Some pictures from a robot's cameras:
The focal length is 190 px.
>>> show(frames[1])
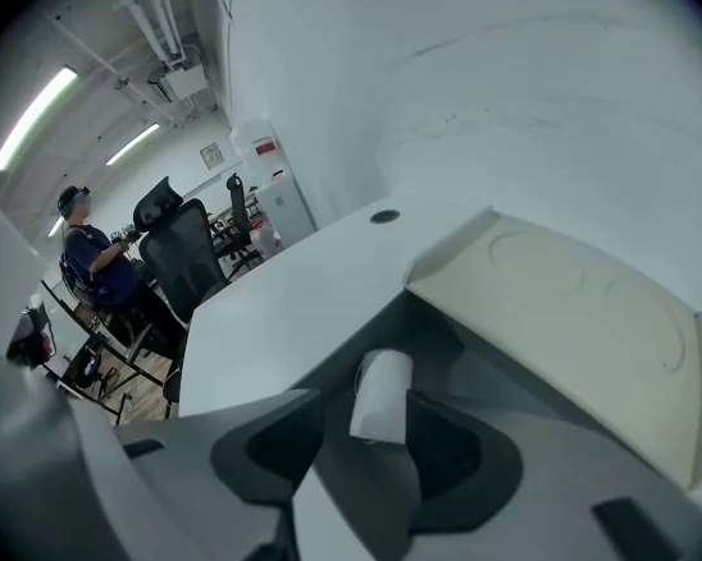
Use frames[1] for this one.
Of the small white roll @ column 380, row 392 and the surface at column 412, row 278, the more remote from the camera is the surface at column 412, row 278.
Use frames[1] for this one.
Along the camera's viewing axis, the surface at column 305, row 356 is 20.8cm out.
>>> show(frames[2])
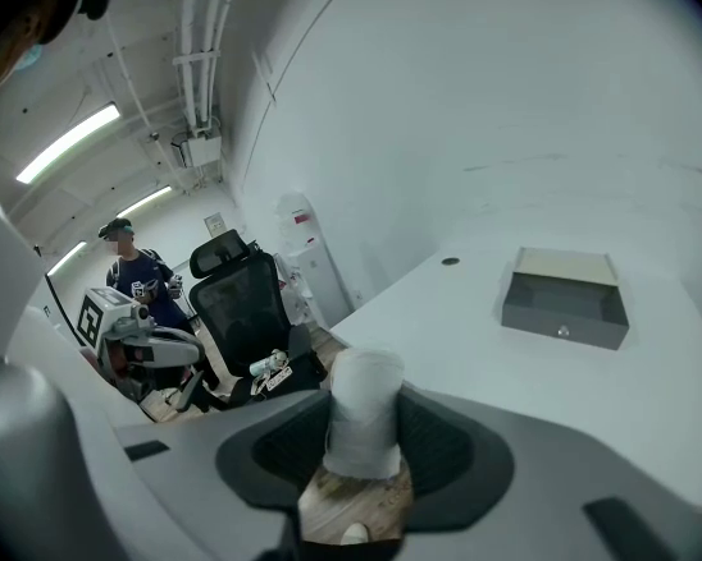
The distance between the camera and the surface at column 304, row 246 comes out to 162.4cm.
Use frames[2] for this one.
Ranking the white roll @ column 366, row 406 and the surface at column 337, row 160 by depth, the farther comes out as the surface at column 337, row 160.
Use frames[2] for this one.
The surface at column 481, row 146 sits 48.6cm from the camera.
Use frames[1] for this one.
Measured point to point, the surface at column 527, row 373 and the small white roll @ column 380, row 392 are 9.2cm apart.
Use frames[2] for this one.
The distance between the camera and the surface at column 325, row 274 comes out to 168.9cm.
